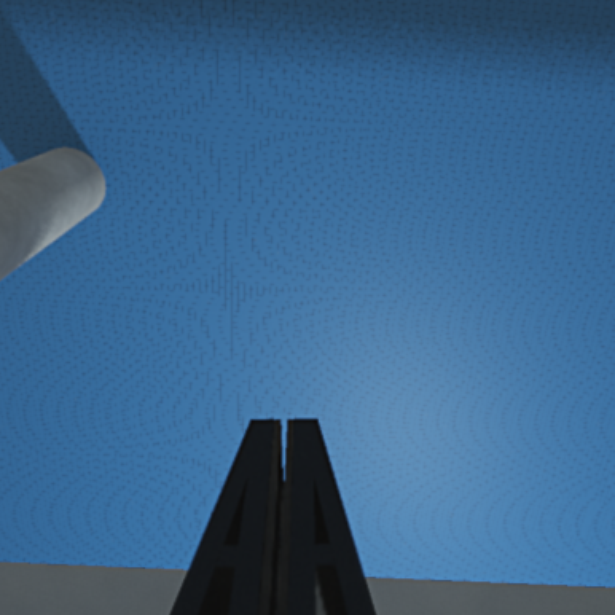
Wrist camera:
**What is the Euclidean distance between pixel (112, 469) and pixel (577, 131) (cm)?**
about 85.5cm

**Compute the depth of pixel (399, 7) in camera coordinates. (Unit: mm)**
about 668mm

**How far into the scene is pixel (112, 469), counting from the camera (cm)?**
about 95.0cm

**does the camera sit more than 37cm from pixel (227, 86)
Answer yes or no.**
yes

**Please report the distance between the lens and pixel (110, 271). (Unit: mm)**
about 807mm

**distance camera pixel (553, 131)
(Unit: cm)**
about 72.5cm

